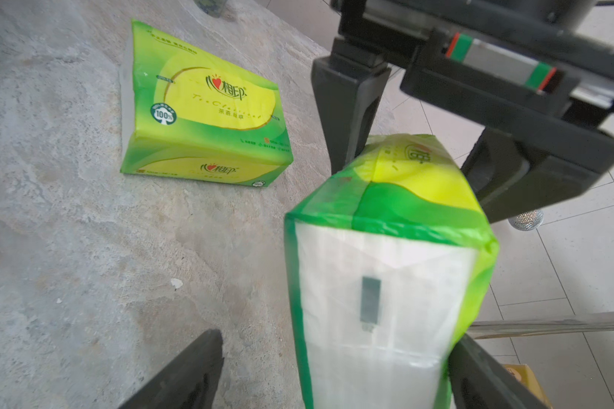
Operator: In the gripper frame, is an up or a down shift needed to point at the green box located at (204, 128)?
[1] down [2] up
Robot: 2
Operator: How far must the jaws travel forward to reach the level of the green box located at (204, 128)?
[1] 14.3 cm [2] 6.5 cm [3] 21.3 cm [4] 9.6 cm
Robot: 1
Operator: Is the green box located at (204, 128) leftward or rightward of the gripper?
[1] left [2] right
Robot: 1
